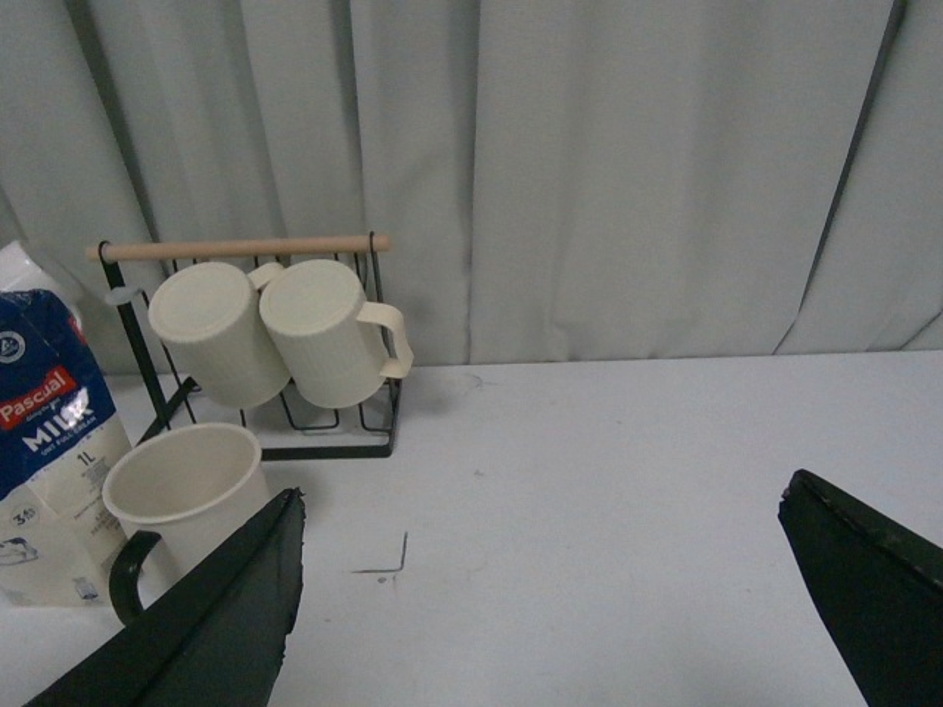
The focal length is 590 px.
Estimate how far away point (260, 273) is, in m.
0.448
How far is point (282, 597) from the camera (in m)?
0.088
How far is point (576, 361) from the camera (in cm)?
64.4
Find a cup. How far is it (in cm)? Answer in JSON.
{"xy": [204, 308], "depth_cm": 41.7}
